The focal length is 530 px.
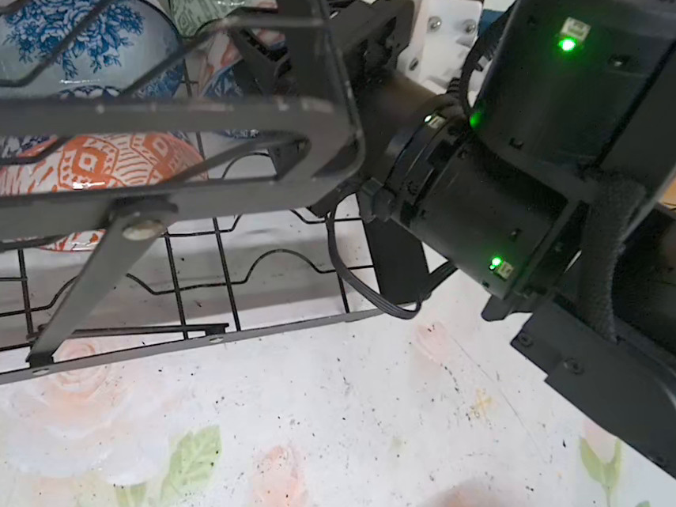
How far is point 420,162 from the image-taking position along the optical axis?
0.754ft

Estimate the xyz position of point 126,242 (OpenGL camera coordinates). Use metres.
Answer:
(-0.044, 0.002, -0.104)

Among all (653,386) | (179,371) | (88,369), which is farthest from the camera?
(179,371)

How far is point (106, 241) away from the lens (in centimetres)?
10.1

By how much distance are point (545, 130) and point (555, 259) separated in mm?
44

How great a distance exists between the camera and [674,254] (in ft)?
0.692

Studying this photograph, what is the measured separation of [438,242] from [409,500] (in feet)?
0.814

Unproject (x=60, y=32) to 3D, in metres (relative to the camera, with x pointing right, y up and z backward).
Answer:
(-0.172, 0.128, -0.301)

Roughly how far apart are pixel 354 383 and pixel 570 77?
27.8 centimetres

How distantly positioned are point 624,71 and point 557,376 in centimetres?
9.7

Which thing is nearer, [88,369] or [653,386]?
[653,386]

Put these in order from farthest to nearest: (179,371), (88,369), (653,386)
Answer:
1. (179,371)
2. (88,369)
3. (653,386)

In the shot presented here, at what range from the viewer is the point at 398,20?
26.8 cm

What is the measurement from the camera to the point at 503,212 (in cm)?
21.5

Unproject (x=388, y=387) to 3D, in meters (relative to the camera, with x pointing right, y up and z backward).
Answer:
(0.033, -0.097, -0.428)

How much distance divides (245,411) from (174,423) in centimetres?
5.0

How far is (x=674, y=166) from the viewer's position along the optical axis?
18.2 cm

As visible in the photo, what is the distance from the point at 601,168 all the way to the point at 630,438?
85 millimetres

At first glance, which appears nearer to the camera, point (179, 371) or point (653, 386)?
point (653, 386)

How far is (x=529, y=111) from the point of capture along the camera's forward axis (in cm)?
19.0

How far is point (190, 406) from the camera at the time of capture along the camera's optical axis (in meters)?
0.333

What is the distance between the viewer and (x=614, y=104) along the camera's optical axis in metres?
0.180
